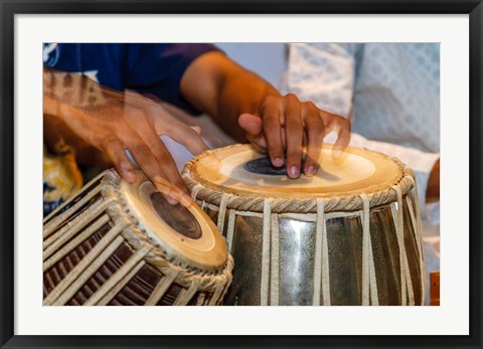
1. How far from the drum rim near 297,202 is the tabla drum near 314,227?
around 3 cm
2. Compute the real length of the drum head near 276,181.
around 23 cm
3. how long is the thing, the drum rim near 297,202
around 23 cm
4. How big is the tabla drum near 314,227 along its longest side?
around 25 cm
